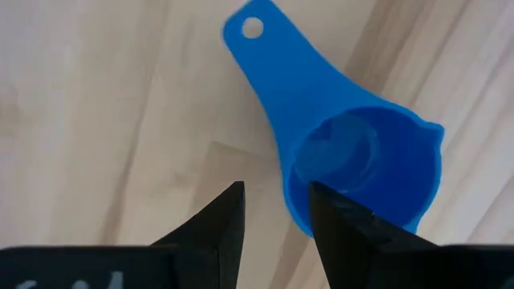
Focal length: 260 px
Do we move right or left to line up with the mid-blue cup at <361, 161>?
Right.
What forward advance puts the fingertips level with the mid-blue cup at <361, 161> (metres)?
About 0.059 metres along the axis.
